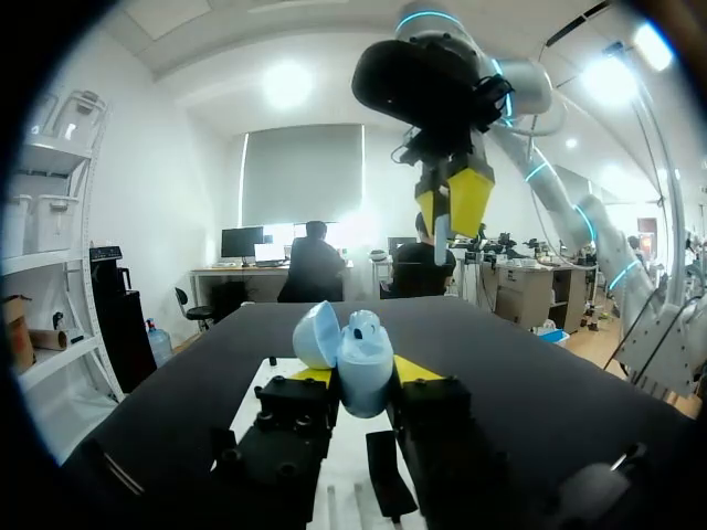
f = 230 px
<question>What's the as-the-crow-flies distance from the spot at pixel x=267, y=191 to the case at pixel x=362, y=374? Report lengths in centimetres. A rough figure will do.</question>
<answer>They're about 288 cm apart.</answer>
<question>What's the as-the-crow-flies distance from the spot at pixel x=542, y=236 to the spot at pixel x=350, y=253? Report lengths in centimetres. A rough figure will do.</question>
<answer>They're about 282 cm apart.</answer>
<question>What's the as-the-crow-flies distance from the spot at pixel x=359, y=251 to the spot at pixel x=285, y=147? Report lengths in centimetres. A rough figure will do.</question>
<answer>They're about 162 cm apart.</answer>
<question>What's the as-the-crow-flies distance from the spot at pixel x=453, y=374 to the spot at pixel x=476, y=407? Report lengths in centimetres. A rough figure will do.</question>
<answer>They're about 8 cm apart.</answer>
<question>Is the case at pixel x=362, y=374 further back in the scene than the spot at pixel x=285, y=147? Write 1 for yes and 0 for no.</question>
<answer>0</answer>
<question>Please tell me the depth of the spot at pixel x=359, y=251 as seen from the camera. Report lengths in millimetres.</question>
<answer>It's roughly 2684 mm from the lens.</answer>
